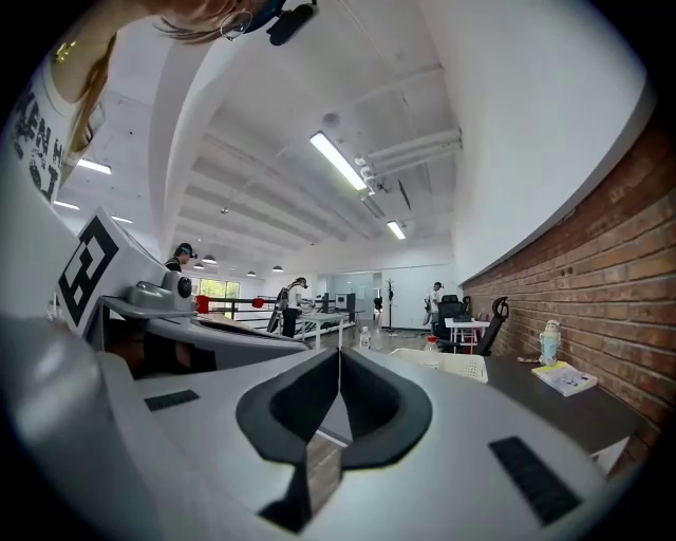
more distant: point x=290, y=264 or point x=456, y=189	point x=290, y=264
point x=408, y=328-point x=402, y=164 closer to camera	point x=402, y=164
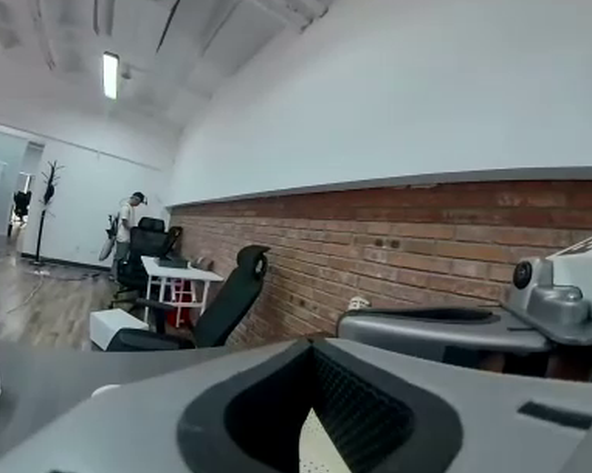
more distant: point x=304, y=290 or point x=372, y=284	point x=304, y=290
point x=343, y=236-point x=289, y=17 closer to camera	point x=343, y=236
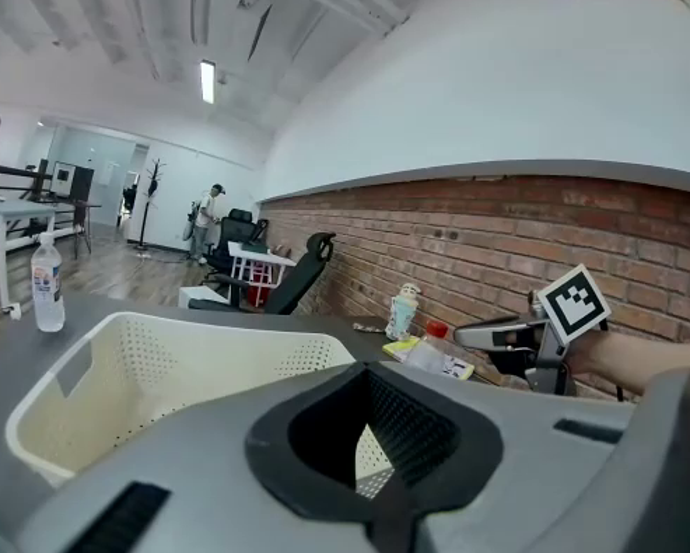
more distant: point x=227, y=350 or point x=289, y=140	point x=289, y=140
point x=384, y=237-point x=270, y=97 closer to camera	point x=384, y=237
